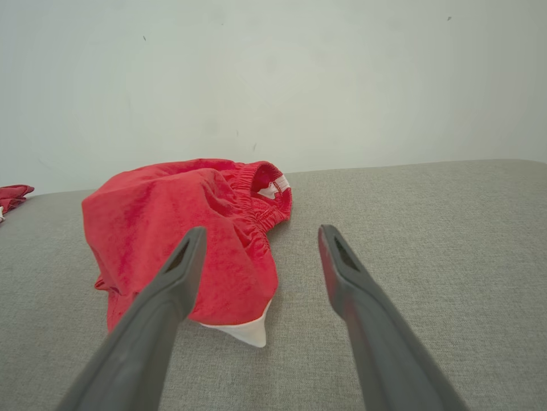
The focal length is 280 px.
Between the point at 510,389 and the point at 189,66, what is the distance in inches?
26.76

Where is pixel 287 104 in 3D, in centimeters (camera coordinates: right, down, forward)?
(3.0, -21.4, 61.5)

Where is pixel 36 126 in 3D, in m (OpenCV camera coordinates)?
(-0.601, -0.201, 0.704)

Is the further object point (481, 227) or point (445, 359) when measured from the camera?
point (481, 227)

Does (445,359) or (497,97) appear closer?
(445,359)

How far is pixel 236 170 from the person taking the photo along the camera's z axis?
0.309 meters

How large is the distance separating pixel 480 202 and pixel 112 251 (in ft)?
1.202

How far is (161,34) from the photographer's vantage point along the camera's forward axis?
0.582 m

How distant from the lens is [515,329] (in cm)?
17.9

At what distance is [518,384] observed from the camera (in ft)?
0.498

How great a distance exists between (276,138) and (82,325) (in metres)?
0.521

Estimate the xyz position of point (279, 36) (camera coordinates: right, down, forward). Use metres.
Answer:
(0.011, -0.326, 0.563)

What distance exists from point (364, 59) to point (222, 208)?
50.1 cm

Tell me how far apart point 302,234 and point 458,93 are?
504mm

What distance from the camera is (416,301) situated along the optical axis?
207mm

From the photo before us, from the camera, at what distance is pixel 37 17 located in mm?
593

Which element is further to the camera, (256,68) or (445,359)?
(256,68)

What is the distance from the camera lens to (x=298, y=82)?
1.948 feet

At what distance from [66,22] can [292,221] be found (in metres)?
0.665

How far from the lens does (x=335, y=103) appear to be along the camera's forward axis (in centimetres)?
60.3

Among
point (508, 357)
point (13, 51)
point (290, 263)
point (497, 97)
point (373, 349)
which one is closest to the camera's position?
point (373, 349)

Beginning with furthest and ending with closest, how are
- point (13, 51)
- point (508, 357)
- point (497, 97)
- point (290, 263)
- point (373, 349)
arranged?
1. point (13, 51)
2. point (497, 97)
3. point (290, 263)
4. point (508, 357)
5. point (373, 349)

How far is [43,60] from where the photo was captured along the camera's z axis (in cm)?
63.0
